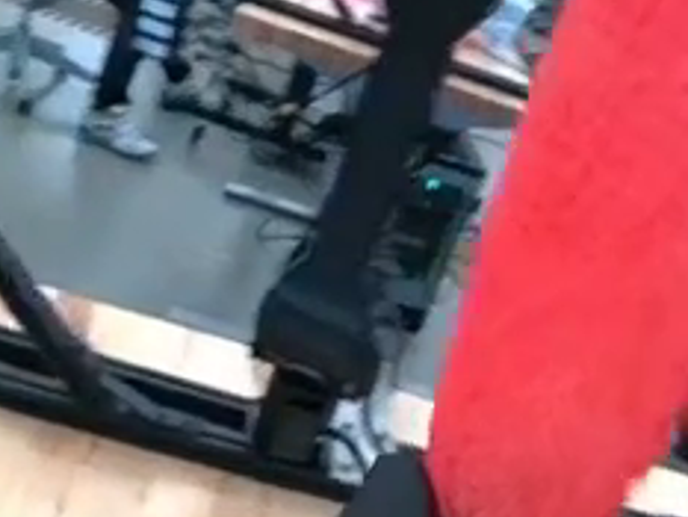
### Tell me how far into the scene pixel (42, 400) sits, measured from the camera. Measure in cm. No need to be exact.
66 cm

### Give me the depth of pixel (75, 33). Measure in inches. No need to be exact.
148 in

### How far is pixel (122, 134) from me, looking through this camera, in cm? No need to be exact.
335 cm

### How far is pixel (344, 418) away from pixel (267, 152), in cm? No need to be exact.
303 cm

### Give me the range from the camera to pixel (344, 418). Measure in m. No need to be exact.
0.70 m

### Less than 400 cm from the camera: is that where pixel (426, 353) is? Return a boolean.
True

